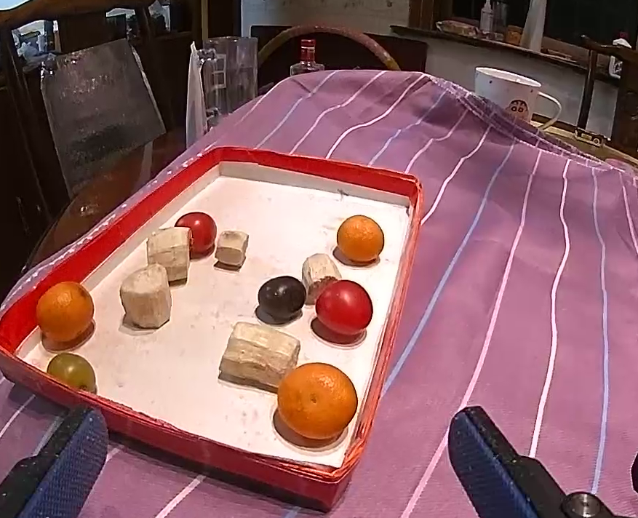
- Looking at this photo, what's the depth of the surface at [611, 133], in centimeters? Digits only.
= 138
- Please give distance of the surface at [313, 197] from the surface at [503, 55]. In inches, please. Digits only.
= 59
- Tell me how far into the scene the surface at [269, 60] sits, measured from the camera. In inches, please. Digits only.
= 75
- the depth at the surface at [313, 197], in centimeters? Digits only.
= 41
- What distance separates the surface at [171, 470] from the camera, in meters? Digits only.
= 0.18
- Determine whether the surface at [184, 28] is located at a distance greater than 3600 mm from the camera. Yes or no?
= no
